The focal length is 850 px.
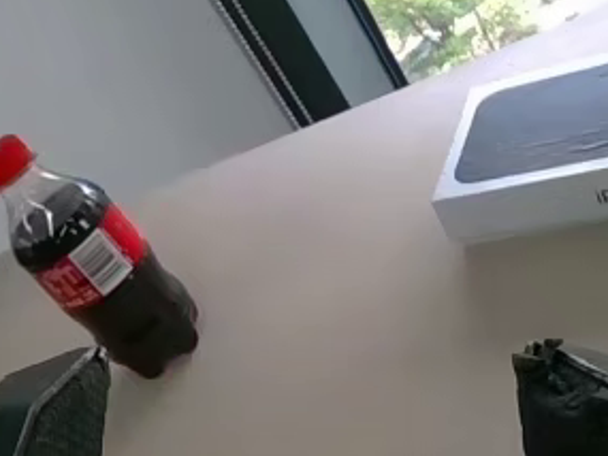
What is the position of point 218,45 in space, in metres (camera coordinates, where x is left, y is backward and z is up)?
(0.086, -0.846, 0.180)

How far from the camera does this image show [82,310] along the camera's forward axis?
1.378 ft

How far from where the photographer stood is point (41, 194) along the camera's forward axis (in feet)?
1.341

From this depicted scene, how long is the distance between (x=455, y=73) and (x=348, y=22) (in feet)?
1.309

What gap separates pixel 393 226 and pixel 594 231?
0.357 ft

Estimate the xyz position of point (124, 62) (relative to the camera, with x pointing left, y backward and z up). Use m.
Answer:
(0.184, -0.860, 0.168)

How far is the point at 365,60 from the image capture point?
89.5 cm

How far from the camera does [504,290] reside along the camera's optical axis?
36.6 centimetres

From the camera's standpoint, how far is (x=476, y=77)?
1.655ft

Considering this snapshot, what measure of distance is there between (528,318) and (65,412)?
291mm

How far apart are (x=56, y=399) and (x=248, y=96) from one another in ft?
2.638

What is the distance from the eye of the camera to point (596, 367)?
3.38 inches

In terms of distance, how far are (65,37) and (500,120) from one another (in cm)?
57.5

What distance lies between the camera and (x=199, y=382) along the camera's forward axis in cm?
43.1

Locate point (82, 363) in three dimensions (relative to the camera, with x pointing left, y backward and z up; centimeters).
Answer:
(2.4, -8.9, -1.5)

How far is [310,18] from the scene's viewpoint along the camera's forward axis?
0.824 m

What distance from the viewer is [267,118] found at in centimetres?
87.4
